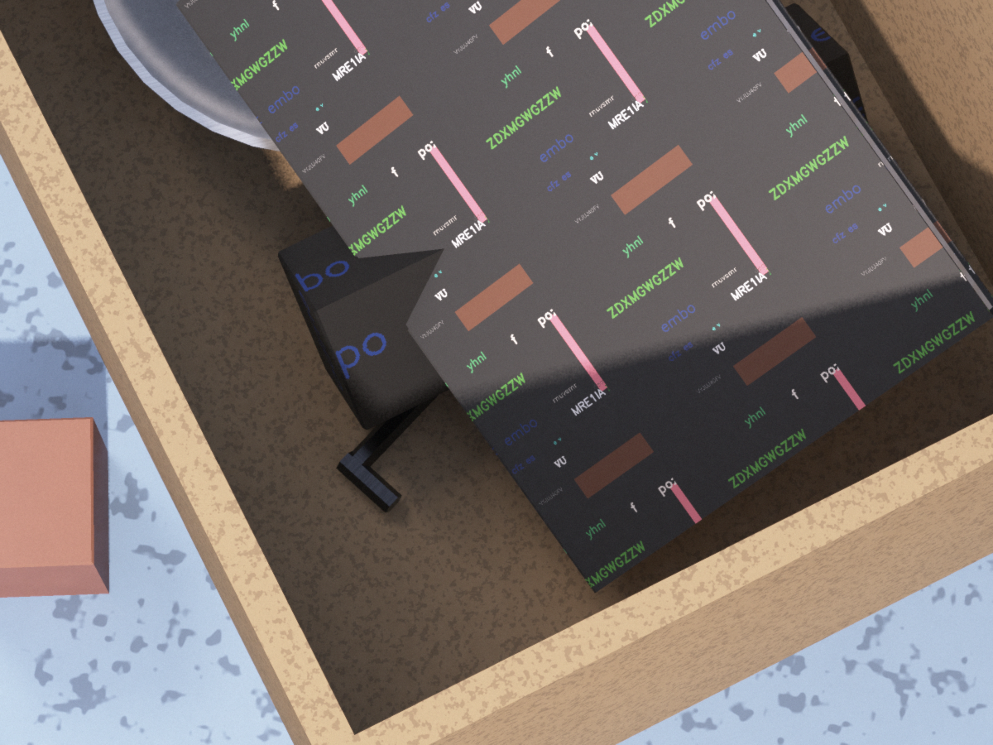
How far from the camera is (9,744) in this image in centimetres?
100.8

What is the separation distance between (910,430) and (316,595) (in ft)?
0.604

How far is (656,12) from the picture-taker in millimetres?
950

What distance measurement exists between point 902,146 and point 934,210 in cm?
2.3

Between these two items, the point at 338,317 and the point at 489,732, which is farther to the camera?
the point at 338,317

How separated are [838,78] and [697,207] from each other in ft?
0.246

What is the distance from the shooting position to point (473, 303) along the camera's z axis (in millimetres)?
984

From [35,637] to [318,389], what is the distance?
11.2 cm

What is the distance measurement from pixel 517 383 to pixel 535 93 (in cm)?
8.4

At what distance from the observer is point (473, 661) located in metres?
1.012

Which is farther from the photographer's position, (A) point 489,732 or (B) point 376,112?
(B) point 376,112

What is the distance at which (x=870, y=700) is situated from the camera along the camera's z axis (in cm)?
101.3

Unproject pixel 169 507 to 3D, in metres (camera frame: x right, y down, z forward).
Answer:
(-0.097, 0.040, 1.026)

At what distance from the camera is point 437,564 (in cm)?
101.9

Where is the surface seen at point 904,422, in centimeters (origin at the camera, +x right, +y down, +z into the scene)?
(12.2, 1.5, 103.1)

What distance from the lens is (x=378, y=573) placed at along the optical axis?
101.9 centimetres

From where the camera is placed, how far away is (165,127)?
1.054m

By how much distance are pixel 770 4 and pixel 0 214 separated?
0.834 feet

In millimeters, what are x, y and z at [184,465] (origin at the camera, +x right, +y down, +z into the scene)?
(-77, 23, 855)

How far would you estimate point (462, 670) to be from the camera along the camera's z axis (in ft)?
3.318
